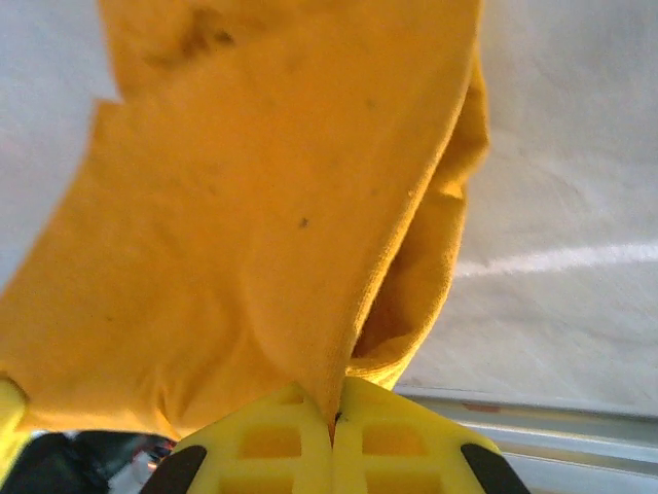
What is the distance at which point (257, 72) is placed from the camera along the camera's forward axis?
212mm

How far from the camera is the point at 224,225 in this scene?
22.4 centimetres

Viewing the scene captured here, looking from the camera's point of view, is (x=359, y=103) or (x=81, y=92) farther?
(x=81, y=92)

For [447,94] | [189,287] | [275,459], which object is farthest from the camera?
[189,287]

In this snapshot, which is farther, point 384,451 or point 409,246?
point 409,246

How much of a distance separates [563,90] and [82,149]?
1.105ft

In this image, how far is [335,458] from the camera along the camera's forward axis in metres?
0.060

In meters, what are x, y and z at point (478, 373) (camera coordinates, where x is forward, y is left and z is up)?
(0.219, -0.084, -0.068)

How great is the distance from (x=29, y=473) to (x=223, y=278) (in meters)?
0.298

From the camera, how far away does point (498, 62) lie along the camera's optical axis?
6.30 inches

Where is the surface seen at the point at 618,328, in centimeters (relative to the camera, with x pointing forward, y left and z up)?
(17.6, -12.9, -3.5)

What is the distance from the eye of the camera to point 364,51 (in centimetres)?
18.0

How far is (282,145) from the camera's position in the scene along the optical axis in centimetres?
20.6

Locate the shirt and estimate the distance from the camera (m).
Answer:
[257, 206], 0.213 m

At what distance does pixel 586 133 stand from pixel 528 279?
0.221ft

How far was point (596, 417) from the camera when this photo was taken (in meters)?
0.195

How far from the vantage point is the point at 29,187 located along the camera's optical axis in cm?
39.6

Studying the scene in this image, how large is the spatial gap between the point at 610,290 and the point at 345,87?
0.479 feet
